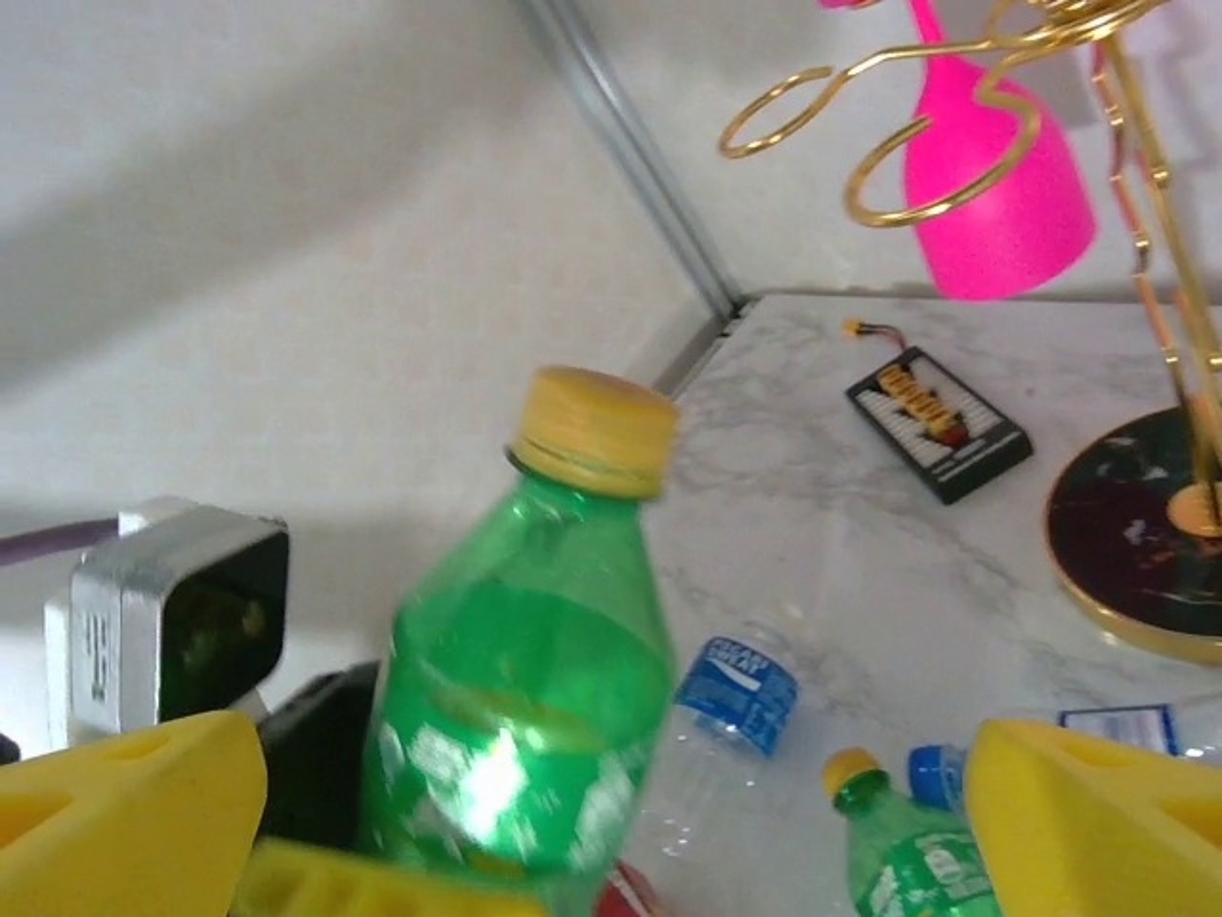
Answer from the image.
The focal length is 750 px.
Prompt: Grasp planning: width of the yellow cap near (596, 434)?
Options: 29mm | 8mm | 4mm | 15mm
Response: 29mm

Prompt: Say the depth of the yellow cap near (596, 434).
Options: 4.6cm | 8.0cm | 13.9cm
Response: 13.9cm

